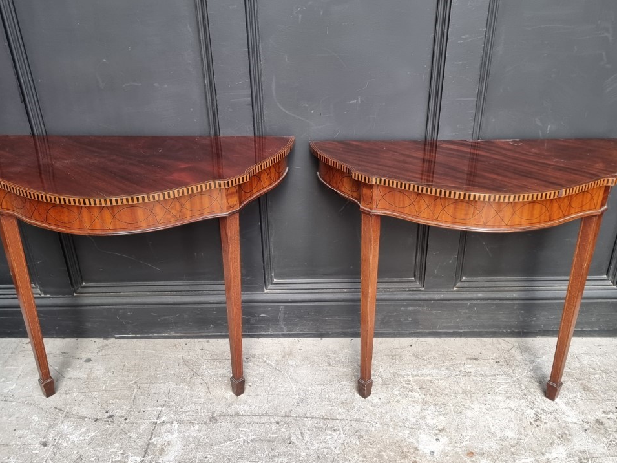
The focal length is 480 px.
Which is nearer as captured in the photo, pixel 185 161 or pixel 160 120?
pixel 185 161

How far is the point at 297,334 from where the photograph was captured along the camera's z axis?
2351 millimetres

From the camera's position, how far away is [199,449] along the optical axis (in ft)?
5.76

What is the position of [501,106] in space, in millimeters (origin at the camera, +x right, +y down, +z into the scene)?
(775, -502, 1947)

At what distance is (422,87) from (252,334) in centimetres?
137

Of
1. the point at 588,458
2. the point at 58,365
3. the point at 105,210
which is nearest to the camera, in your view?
the point at 105,210

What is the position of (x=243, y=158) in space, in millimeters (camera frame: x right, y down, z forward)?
(-230, -260, 1683)

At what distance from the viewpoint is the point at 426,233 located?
2162 mm

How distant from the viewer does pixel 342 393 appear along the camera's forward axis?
2.01 metres

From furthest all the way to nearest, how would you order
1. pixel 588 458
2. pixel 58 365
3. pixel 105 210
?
pixel 58 365
pixel 588 458
pixel 105 210

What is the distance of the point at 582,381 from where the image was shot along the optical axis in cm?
209

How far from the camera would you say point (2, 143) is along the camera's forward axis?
1.85 metres

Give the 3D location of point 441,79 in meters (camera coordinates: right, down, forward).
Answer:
(0.52, -0.59, 1.89)

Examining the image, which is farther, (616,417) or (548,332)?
(548,332)

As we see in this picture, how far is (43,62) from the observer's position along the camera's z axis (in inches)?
74.0

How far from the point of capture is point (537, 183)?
147 cm

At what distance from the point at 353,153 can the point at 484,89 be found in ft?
2.00

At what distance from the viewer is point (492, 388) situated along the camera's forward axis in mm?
2043

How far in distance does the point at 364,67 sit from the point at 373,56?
0.05 meters

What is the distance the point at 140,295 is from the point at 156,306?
0.30 ft

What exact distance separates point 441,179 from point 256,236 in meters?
0.94

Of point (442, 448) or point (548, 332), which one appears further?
point (548, 332)

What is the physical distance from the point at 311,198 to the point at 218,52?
711 mm
